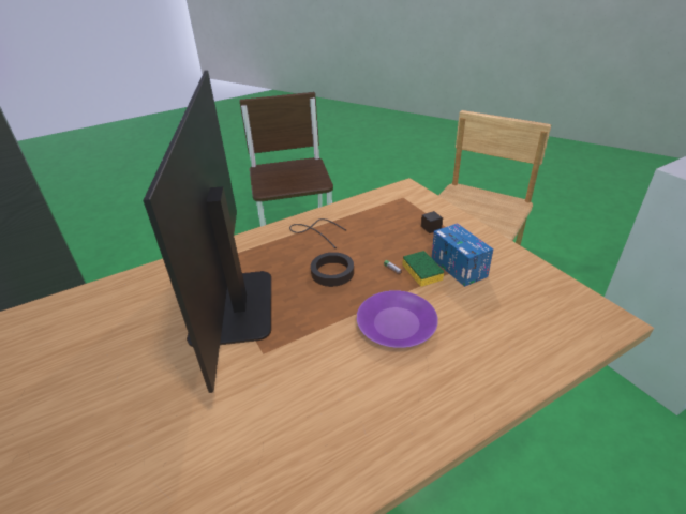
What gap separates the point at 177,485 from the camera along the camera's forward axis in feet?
2.244

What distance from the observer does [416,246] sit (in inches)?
45.46

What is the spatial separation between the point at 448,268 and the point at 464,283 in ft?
0.189

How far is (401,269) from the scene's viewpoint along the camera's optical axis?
1083 millimetres

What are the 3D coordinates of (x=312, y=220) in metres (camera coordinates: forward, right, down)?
(1.278, -0.086, -0.104)

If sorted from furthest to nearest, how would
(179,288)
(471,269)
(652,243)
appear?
1. (652,243)
2. (471,269)
3. (179,288)

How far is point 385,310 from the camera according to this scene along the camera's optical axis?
0.967 metres

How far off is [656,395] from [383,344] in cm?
158.0

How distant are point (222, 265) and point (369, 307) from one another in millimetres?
314

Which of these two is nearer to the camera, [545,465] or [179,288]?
[179,288]

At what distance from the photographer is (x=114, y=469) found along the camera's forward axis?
708mm

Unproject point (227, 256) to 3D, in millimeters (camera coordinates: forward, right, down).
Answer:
(882, -224, -1)

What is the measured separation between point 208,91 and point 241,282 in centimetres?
40.4

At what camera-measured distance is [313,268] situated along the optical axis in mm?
1060

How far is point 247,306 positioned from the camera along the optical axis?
98.3cm

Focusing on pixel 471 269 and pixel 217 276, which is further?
pixel 471 269

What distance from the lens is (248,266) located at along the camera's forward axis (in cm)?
111.6
